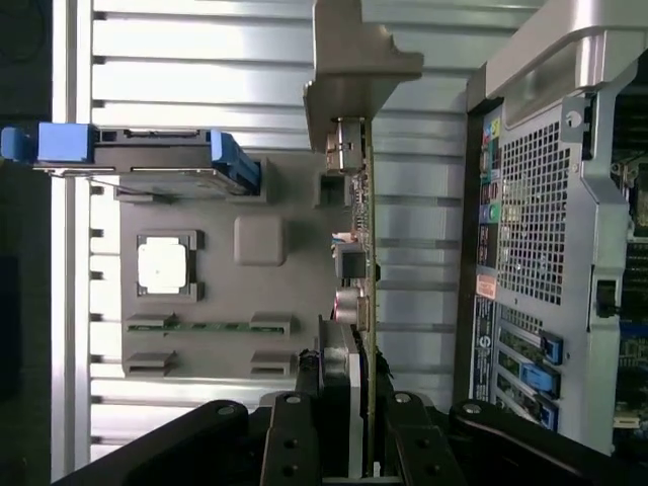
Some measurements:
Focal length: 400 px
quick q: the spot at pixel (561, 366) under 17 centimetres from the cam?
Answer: No
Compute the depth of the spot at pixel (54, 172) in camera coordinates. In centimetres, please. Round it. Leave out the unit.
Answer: 22
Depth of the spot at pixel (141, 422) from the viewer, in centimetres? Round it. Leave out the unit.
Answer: 38
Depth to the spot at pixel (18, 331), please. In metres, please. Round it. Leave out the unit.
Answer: 1.24
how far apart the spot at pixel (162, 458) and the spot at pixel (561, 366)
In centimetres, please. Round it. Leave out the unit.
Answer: 23
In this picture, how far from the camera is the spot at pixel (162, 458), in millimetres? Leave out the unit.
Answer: 81
